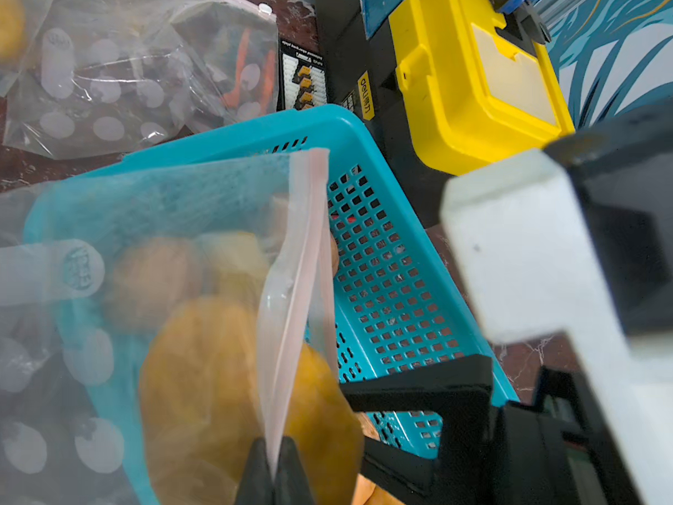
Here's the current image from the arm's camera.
The point at [402, 274] is at a depth of 34 centimetres.
Between the point at [240, 74] and the point at [302, 38], the one that lies farther from the camera is the point at [302, 38].
The distance from the camera to the point at [668, 424] is 7 centimetres.
The camera sees the point at [410, 184] at a depth of 34 centimetres.
From the lens, the point at [348, 178] is about 34 centimetres away.
The distance from the camera to the point at [373, 95] is 38 centimetres.
